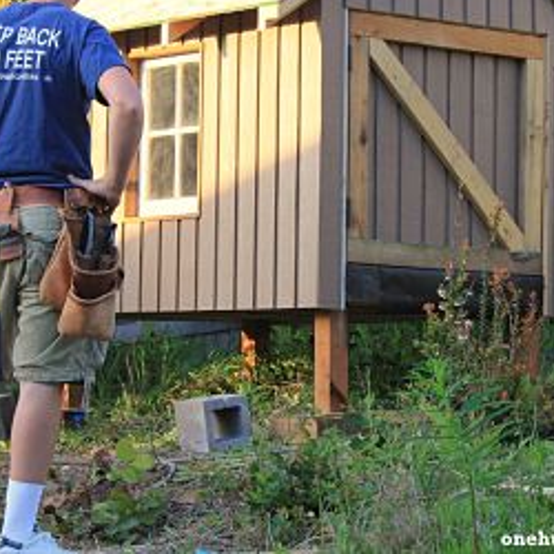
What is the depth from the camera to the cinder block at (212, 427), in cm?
864.8
